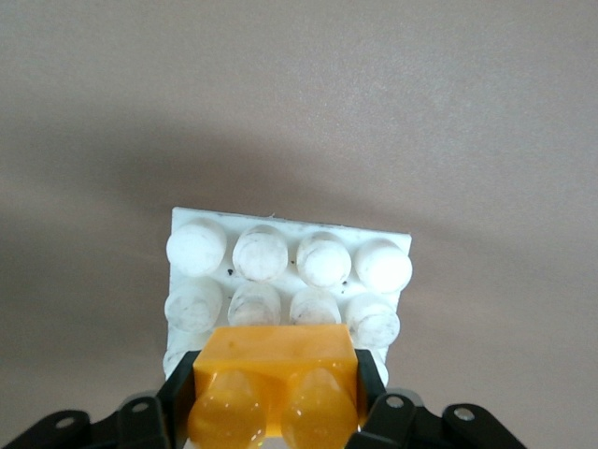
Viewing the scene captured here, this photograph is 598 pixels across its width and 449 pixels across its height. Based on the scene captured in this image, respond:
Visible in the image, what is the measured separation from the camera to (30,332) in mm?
202

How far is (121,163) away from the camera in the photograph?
0.182 m

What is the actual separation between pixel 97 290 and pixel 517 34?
10.06 inches

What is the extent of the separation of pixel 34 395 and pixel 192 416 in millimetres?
155

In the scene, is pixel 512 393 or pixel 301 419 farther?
pixel 512 393

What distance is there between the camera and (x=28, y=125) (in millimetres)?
174

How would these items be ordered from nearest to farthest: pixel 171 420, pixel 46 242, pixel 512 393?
pixel 171 420 < pixel 46 242 < pixel 512 393

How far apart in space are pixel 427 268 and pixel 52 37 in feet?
0.725

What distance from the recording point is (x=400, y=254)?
17.7 centimetres

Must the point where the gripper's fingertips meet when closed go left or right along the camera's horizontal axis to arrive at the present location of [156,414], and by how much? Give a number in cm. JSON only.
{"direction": "left", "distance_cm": 3.2}

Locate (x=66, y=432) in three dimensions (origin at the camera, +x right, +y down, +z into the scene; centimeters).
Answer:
(-6.5, 5.6, 9.9)

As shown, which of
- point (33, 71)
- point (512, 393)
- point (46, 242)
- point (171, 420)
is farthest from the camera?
point (512, 393)

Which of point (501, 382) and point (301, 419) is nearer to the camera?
point (301, 419)

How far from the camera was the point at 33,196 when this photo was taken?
0.183 meters

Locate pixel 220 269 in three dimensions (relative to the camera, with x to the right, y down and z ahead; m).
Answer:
(-0.040, 0.021, 0.181)

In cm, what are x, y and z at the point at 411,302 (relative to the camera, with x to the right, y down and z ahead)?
(6.4, 4.3, 21.2)

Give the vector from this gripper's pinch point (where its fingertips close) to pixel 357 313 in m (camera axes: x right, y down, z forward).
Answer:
(0.039, -0.019, 0.020)

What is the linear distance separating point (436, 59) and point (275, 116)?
8.5cm

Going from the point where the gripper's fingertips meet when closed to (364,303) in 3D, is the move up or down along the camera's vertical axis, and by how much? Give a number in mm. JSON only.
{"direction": "up", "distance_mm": 24}

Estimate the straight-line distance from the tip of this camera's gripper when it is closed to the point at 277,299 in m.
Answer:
0.032

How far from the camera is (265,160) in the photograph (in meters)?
0.186

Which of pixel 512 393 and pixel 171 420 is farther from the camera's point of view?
pixel 512 393

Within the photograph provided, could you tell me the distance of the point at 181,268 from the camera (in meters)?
0.172

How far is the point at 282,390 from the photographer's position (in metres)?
0.136

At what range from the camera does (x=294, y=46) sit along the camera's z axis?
0.172m

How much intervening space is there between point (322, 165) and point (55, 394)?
0.206m

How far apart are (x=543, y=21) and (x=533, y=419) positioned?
0.791 feet
